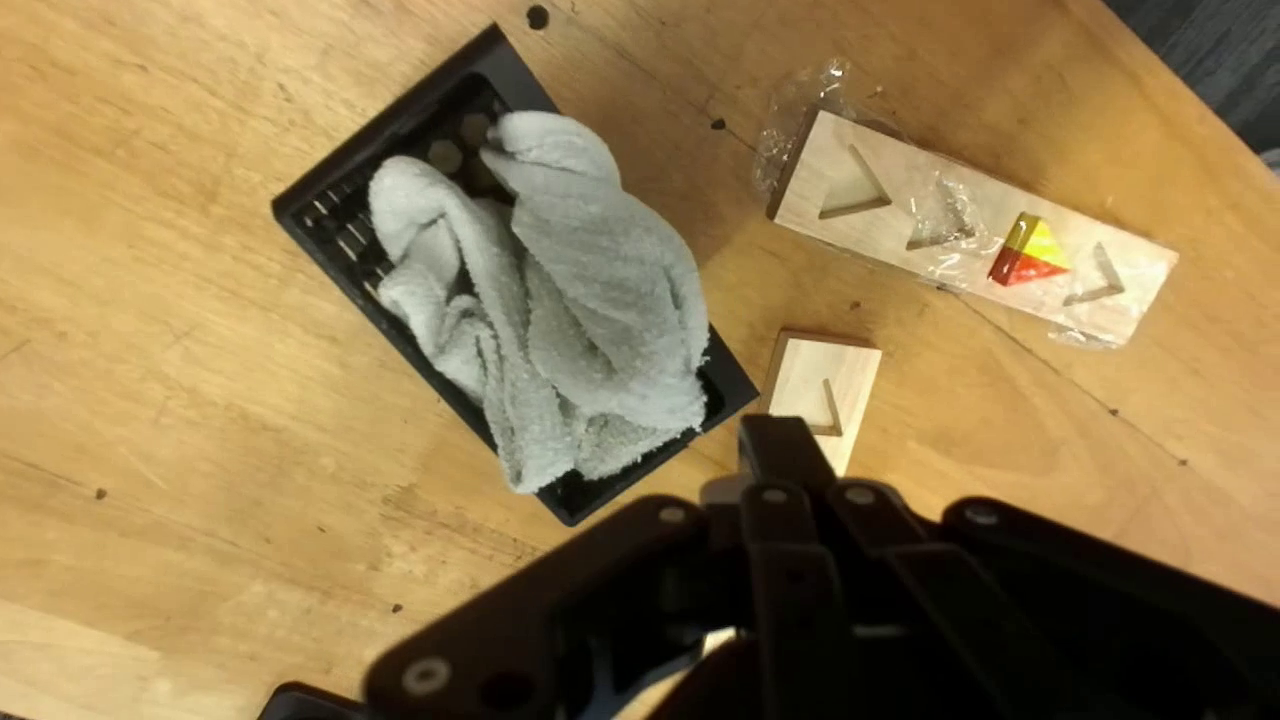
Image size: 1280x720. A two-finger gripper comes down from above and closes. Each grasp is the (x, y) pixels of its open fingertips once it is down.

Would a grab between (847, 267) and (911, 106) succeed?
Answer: No

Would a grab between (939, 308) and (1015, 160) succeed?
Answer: Yes

